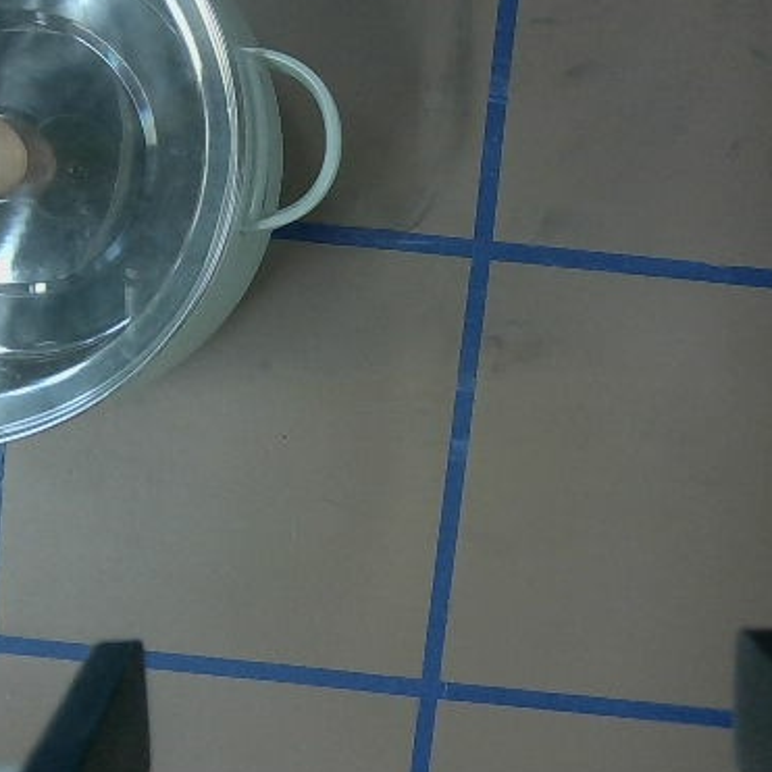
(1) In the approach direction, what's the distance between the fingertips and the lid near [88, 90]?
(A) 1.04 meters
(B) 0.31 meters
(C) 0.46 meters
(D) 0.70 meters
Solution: (B) 0.31 meters
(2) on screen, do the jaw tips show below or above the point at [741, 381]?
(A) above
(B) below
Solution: (B) below
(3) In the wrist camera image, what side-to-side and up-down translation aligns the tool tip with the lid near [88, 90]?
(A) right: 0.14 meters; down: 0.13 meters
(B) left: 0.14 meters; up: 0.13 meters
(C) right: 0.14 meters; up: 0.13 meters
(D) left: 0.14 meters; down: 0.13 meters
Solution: (B) left: 0.14 meters; up: 0.13 meters
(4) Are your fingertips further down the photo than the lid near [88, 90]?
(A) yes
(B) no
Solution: (A) yes
